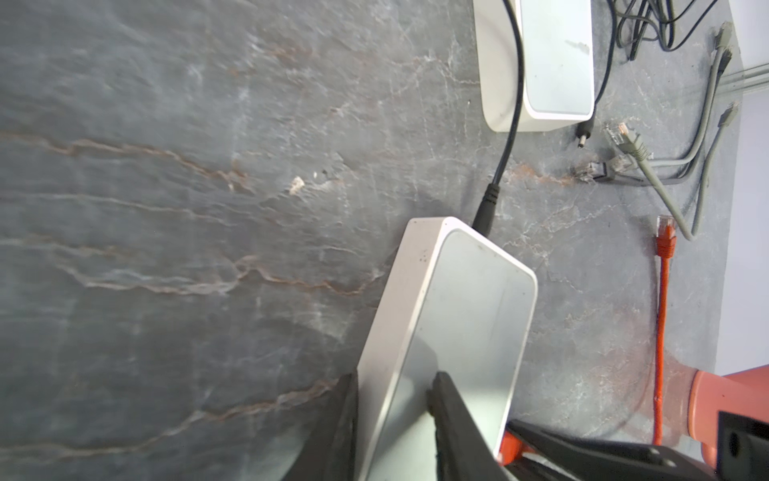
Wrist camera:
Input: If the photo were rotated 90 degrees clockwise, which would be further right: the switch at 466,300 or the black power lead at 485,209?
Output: The black power lead
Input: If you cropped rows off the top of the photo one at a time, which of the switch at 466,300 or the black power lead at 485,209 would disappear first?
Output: The black power lead
